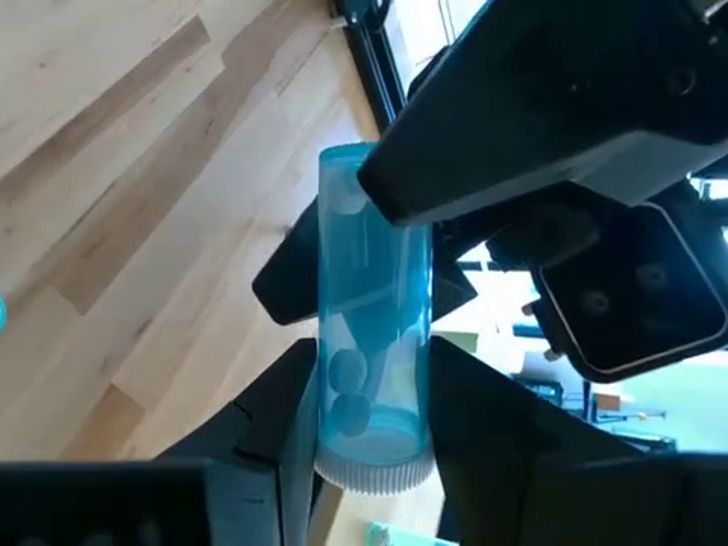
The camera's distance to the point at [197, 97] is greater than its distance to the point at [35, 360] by 11 centimeters.
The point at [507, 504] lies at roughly 7 centimeters from the camera.
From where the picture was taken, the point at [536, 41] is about 9 centimeters away.
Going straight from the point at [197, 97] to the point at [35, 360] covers 22 centimeters.
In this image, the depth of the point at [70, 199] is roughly 28 centimeters.
